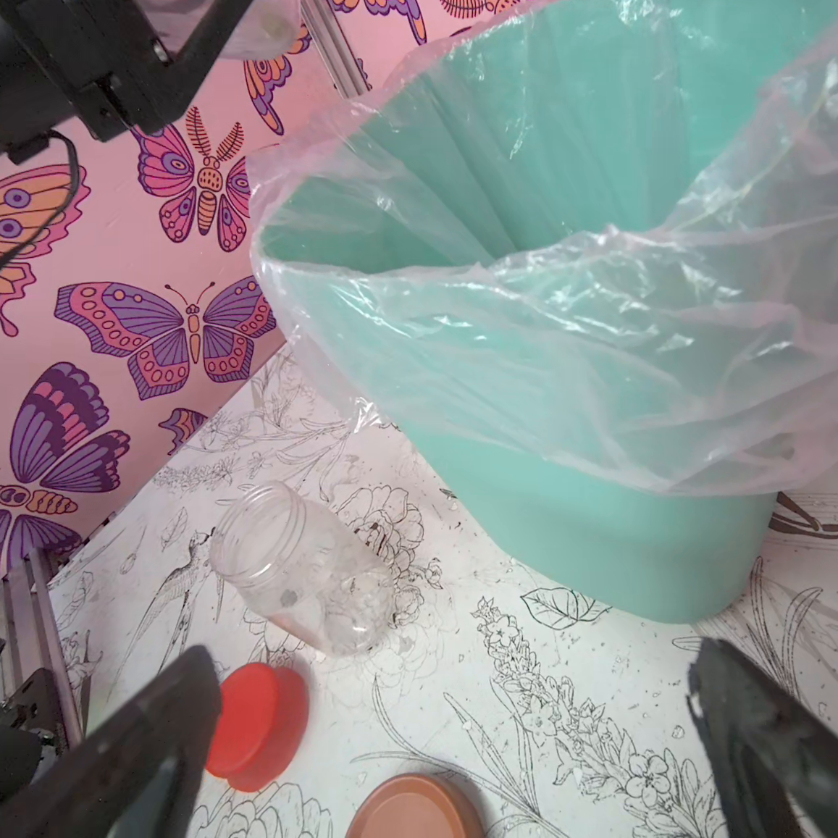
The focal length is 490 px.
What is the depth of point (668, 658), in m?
0.28
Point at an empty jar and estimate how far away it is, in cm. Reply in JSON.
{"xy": [301, 568], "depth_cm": 29.6}
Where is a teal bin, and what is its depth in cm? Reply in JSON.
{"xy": [598, 557], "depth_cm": 25.2}
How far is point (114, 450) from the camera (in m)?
0.67
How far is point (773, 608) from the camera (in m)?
0.28
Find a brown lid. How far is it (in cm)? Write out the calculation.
Position in the image: (413, 807)
Endpoints: (361, 805), (475, 805)
Size in pixels = 475 - 361 = 114 px
Actual size ≈ 6.6 cm
Distance = focal length × actual size / size in pixels = 490 × 6.6 / 114 = 28.4 cm
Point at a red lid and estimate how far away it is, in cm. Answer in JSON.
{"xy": [261, 720], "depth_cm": 32.9}
